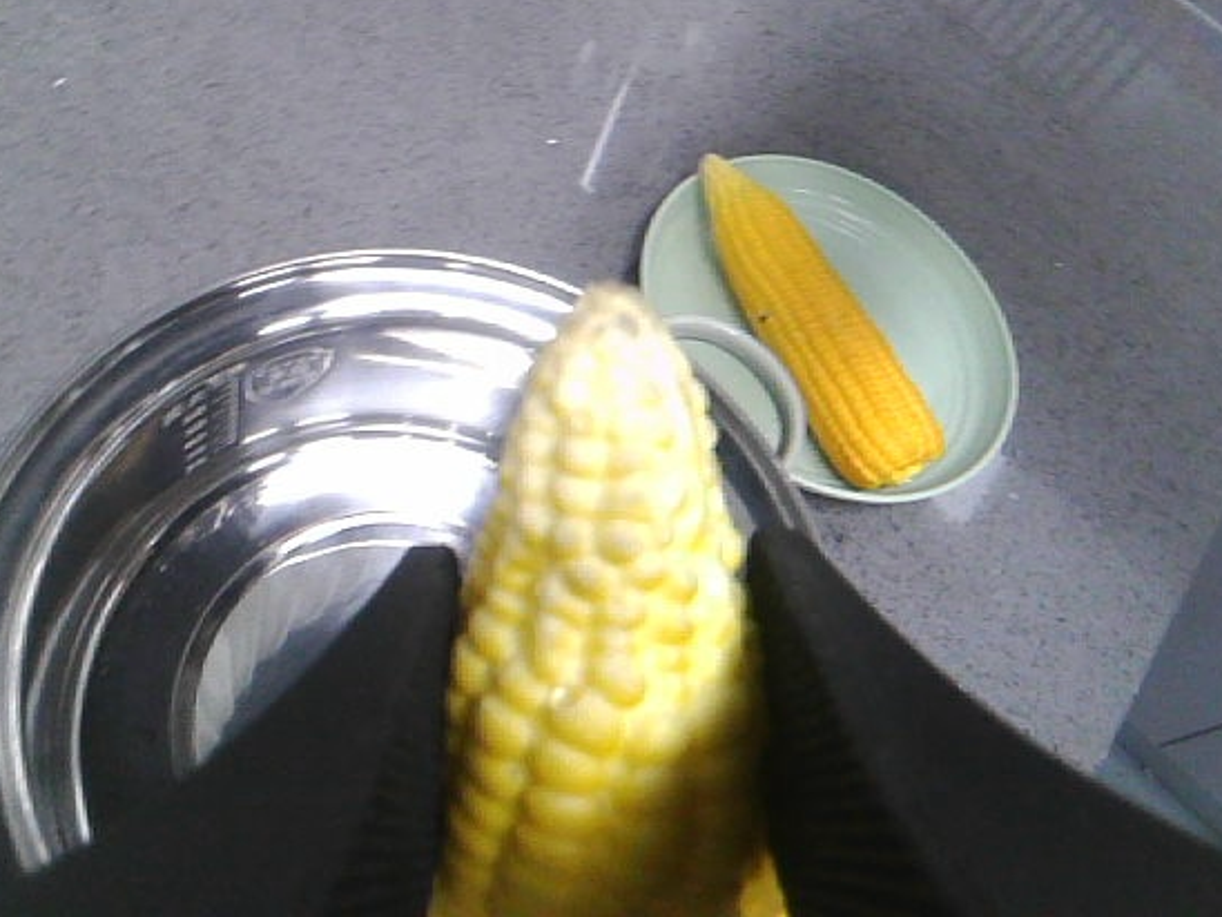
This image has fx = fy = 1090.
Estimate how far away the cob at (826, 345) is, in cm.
51.8
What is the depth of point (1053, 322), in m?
0.598
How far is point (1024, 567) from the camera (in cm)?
50.6
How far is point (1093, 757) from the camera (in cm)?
46.7
